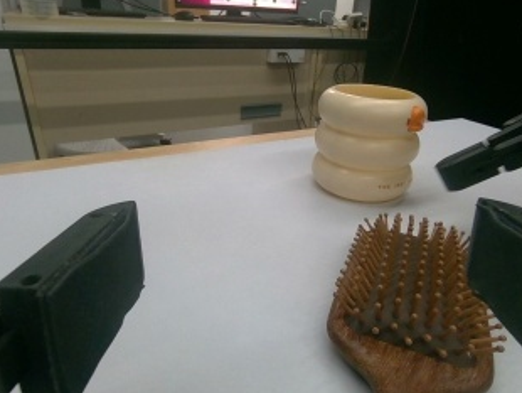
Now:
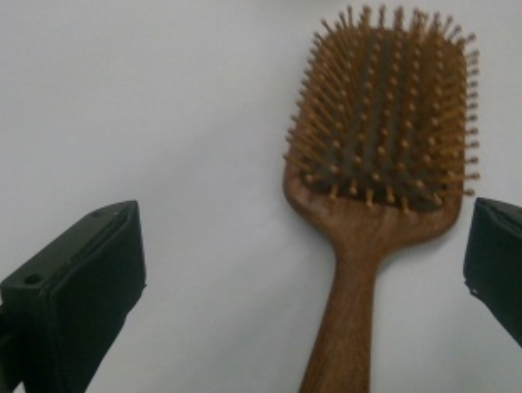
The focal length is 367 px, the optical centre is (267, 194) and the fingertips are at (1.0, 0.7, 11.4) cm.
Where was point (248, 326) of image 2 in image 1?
out of view
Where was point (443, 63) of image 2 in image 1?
[462, 259]
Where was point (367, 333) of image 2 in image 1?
out of view
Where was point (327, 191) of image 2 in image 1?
[367, 333]
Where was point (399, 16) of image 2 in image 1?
[424, 224]
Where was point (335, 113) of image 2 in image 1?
[377, 277]
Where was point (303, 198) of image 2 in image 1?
[345, 335]
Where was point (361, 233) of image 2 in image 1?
[400, 372]
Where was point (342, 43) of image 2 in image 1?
[380, 234]
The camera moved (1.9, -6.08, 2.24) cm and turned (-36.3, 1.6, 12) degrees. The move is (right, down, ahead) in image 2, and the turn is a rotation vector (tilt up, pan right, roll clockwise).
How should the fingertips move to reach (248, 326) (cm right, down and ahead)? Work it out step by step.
Same point in image 1: out of view, so can't triangulate
Depth ≈ 15.8 cm
Right of the camera = (x - centre x) × depth / focal length = (248 - 267) × 15.8 / 367 = -0.8 cm
Down from the camera = (y - centre y) × depth / focal length = (326 - 194) × 15.8 / 367 = 5.7 cm
From the fingertips = (right, down, depth) - fingertips = (-0.8, 5.7, 15.8) - (1.0, 0.7, 11.4) = (-1.8, 5.0, 4.4) cm
Between the fingers? no
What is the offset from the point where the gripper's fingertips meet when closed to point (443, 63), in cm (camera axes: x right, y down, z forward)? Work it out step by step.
Same point in image 1: (462, 259)
Lens distortion: small
With the camera's turn undone = (462, 259) rotated by (36.3, -1.6, -12) degrees = (458, -34)
Shift in y = -34 - 63 = -97 px
Pixels from centre = -34 - 194 = -228 px
Depth = (focal length × move down - pixels from centre × move ahead) / shift = (367 × (-6.08) - (-228) × 2.24) / (-97) = (-2231.36 - (-510.72)) / (-97) = -1720.64 / (-97) = 17.7 cm
Right of the camera = (x - centre x) × depth / focal length = (443 - 267) × 17.7 / 367 = 8.5 cm
Down from the camera = (y - centre y) × depth / focal length = (63 - 194) × 17.7 / 367 = -6.3 cm
From the fingertips = (right, down, depth) - fingertips = (8.5, -6.3, 17.7) - (1.0, 0.7, 11.4) = (7.5, -7.0, 6.3) cm
Between the fingers? no
